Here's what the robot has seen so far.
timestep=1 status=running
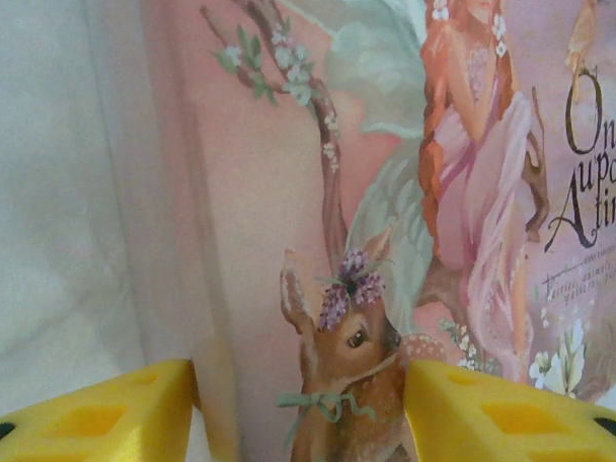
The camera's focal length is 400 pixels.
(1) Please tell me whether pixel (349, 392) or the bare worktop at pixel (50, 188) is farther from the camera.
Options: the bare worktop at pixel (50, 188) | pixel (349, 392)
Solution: the bare worktop at pixel (50, 188)
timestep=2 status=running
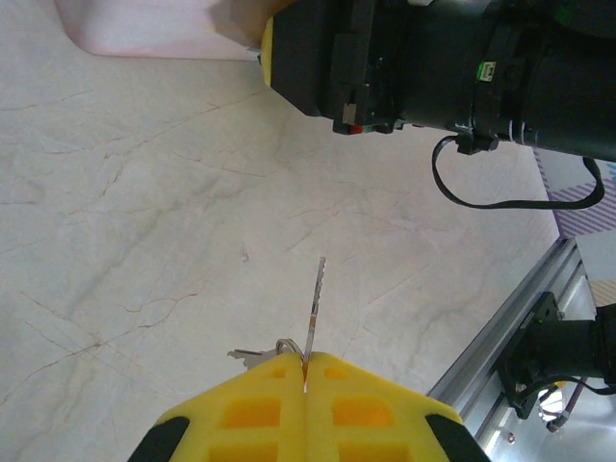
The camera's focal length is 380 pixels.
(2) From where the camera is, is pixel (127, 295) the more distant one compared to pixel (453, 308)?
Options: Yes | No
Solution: No
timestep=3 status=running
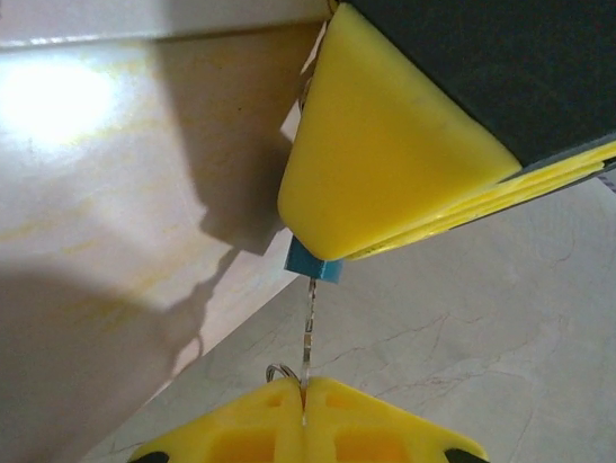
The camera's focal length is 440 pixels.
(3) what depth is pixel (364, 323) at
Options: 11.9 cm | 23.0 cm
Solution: 23.0 cm
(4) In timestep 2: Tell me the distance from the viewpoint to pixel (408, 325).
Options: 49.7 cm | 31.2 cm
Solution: 31.2 cm
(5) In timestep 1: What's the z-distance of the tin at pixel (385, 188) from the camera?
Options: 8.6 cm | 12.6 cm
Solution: 8.6 cm
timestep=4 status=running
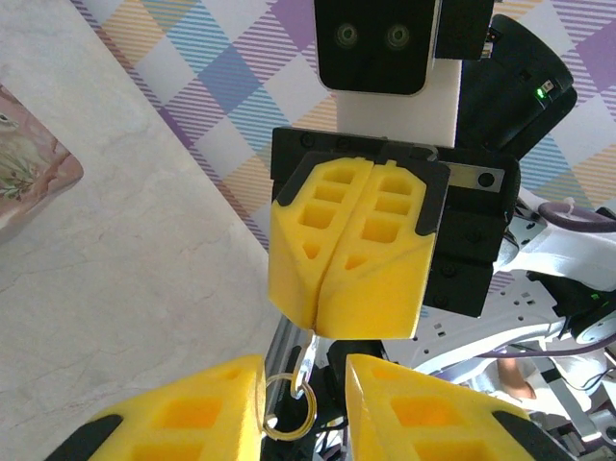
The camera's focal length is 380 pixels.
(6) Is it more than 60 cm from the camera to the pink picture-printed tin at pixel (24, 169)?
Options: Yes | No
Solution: No
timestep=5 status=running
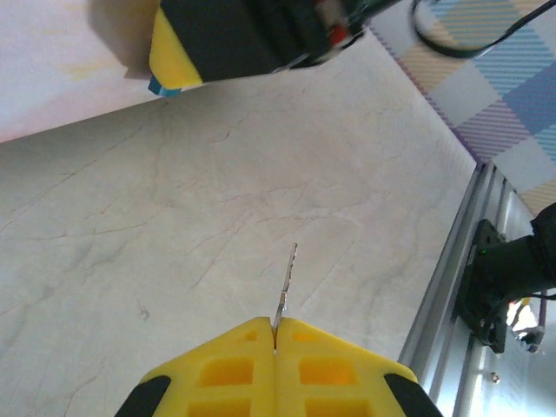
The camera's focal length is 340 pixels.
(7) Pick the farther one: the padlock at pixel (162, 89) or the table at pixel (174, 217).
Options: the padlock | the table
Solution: the table
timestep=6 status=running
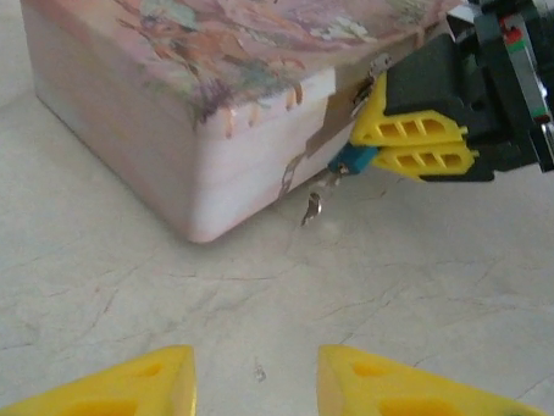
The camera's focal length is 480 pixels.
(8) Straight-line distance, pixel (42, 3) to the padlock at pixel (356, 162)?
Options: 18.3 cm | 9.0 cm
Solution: 18.3 cm
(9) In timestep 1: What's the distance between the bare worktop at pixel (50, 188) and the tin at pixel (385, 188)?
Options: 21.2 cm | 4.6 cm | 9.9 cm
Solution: 9.9 cm
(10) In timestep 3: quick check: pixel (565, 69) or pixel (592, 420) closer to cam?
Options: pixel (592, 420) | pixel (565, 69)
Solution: pixel (565, 69)
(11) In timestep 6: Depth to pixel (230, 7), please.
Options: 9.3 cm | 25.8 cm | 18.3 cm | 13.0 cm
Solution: 25.8 cm
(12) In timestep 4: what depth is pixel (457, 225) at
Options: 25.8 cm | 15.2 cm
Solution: 15.2 cm
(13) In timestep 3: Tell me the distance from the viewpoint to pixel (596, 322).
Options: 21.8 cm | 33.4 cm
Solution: 33.4 cm
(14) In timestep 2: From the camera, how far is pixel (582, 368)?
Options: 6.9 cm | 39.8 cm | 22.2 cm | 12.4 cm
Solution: 39.8 cm
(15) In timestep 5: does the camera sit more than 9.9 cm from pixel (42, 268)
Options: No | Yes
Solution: Yes
